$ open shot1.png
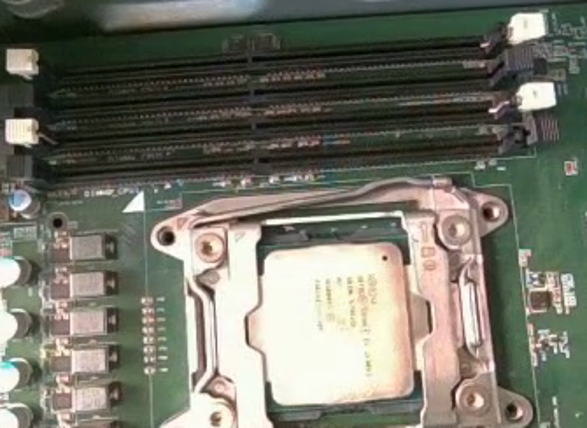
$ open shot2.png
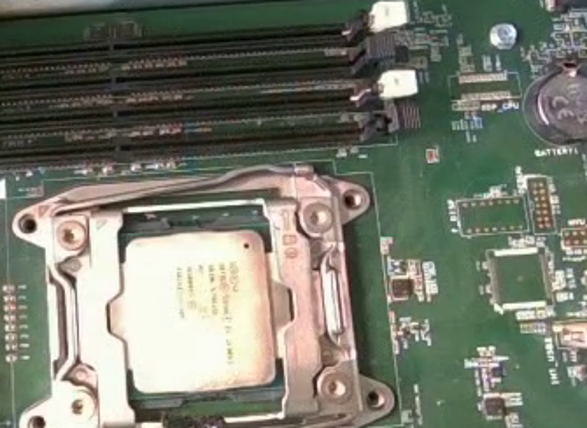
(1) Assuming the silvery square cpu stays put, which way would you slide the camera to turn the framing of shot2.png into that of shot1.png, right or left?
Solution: left
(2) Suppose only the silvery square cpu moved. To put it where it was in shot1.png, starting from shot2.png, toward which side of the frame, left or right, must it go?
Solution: right
